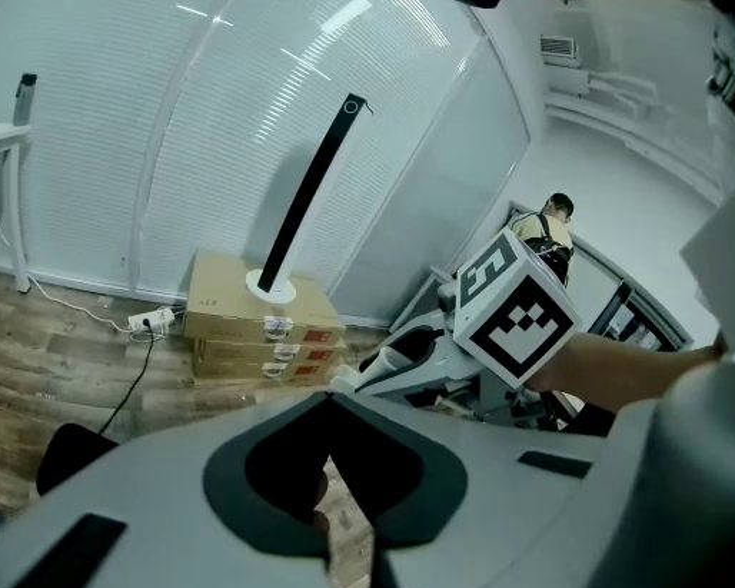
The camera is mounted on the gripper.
Q: what's the gap in depth from the spot at pixel (272,108) to the spot at pixel (442,222)
A: 101.7 cm
Q: what's the gap in depth from the spot at pixel (215,408) to the spot at pixel (391,199)
A: 58.0 cm
Q: How far away from the viewer does the spot at pixel (205,335) sit?
A: 62.3 cm
Q: How far back from the lens is the spot at pixel (273,319)?
A: 76.9 cm
Q: Estimate how far from the lens the spot at pixel (160,385) is.
A: 58.2 cm
Q: Measure the spot at pixel (215,408) to the spot at pixel (391,199), straight line.
A: 141.8 cm
Q: From the spot at pixel (442,222), how far is the spot at pixel (272,108)?
A: 141.8 cm
